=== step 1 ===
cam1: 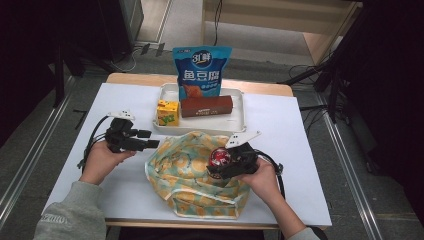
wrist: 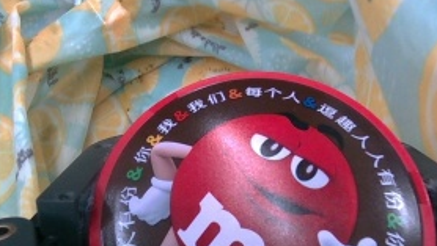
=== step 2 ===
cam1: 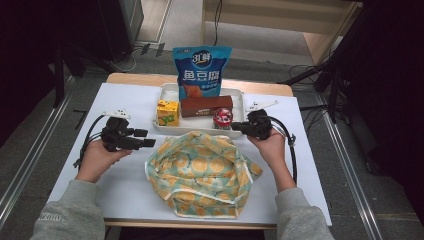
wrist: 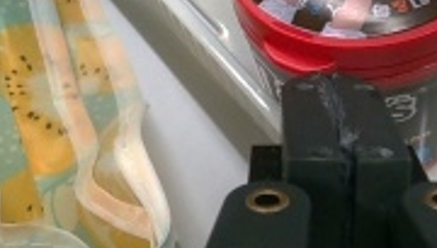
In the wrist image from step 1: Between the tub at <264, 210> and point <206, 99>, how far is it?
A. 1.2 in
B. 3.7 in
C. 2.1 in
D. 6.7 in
A. 1.2 in

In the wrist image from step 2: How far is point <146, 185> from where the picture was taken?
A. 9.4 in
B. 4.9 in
B. 4.9 in

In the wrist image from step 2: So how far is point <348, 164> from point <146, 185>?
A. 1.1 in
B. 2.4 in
B. 2.4 in

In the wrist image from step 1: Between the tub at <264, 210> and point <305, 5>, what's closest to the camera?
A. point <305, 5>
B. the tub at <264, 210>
B. the tub at <264, 210>

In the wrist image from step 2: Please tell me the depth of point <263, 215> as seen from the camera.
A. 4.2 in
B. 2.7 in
B. 2.7 in

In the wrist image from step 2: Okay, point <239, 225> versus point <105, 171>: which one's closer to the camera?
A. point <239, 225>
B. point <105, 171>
A. point <239, 225>

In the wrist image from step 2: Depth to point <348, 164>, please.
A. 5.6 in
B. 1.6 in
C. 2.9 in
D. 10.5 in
C. 2.9 in

